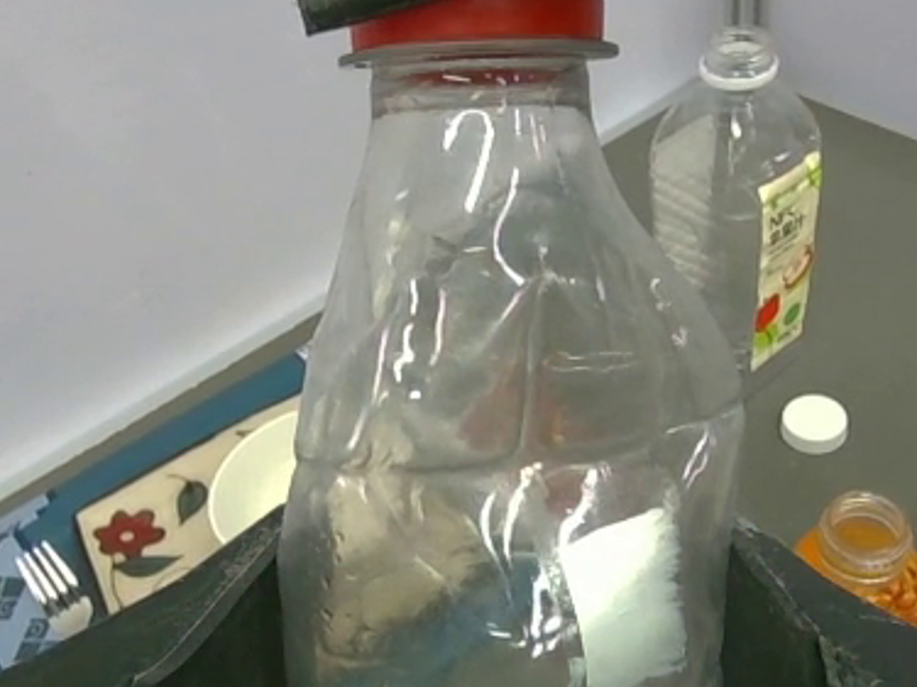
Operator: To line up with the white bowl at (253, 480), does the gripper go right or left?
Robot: left
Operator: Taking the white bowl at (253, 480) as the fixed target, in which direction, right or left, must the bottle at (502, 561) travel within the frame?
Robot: left
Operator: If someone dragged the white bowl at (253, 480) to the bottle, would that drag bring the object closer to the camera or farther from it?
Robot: closer
